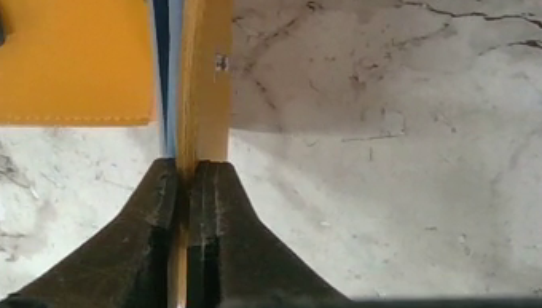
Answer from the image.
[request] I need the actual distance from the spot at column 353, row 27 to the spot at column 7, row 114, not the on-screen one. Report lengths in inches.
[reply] about 4.0 in
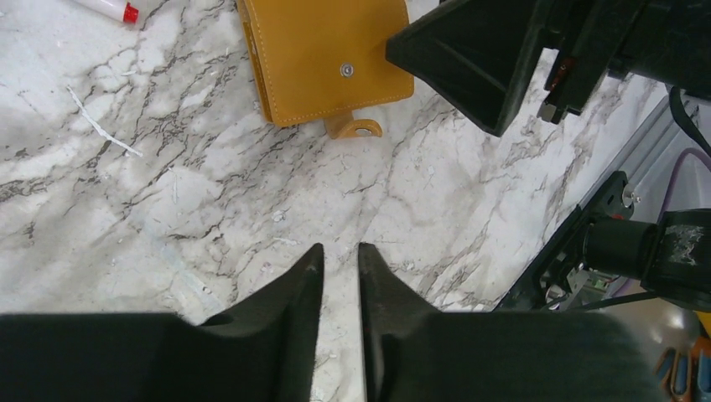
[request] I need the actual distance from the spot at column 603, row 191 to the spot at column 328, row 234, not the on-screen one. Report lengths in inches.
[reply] about 14.3 in
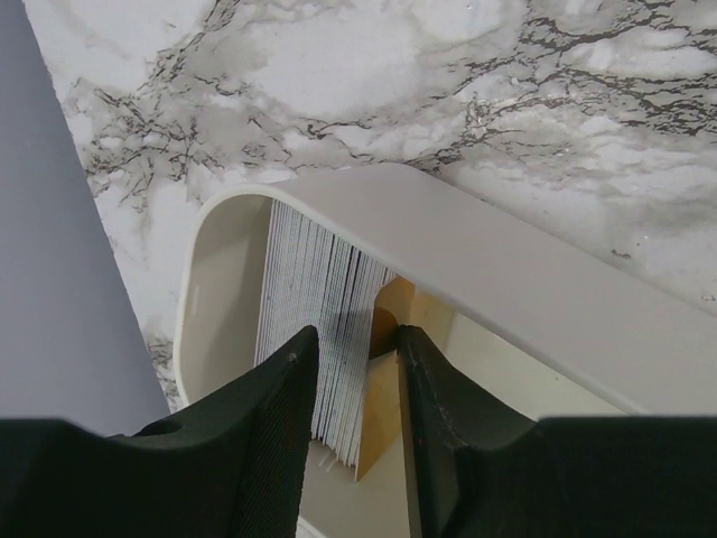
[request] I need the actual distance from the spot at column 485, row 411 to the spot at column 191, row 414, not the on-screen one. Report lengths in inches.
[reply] about 1.9 in
